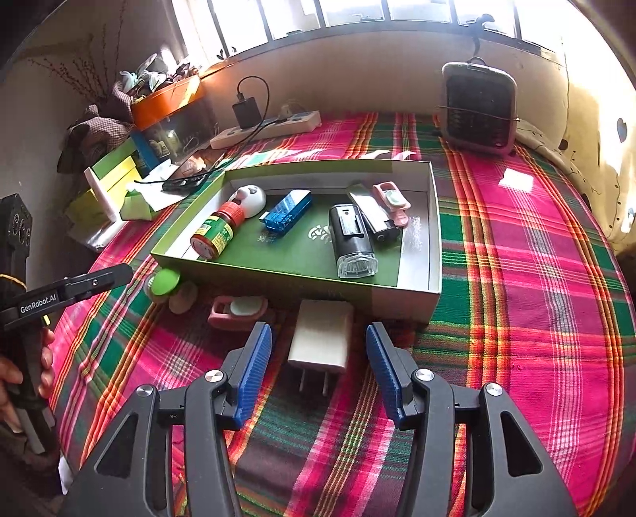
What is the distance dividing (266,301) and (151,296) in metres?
0.121

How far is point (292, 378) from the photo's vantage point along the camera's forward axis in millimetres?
137

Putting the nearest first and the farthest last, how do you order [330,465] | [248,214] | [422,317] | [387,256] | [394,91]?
[330,465]
[422,317]
[387,256]
[248,214]
[394,91]

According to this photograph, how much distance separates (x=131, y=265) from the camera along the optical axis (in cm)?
26.3

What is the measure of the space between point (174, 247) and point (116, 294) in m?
0.122

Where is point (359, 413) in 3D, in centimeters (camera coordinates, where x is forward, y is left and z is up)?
(11.6, -2.4, -8.1)

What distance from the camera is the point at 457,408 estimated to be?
0.061m

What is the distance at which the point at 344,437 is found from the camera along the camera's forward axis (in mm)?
108

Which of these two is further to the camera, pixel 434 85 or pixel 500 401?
pixel 434 85

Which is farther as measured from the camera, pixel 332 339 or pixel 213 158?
pixel 213 158

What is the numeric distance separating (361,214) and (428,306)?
0.343 ft

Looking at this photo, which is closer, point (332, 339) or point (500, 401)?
point (500, 401)

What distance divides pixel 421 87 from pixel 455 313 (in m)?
0.474

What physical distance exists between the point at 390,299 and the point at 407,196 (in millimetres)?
135

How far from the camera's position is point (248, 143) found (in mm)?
454

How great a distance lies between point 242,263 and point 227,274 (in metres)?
0.042

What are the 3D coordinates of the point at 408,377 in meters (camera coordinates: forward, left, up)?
(0.076, -0.033, -0.039)

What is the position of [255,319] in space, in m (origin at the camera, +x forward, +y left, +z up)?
(0.149, 0.038, -0.033)

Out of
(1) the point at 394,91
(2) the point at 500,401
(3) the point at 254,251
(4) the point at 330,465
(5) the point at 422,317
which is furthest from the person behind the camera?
(1) the point at 394,91

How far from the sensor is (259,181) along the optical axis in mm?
276

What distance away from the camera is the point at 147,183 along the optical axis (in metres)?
0.319

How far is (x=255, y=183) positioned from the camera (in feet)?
0.922

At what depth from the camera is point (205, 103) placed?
0.551 meters
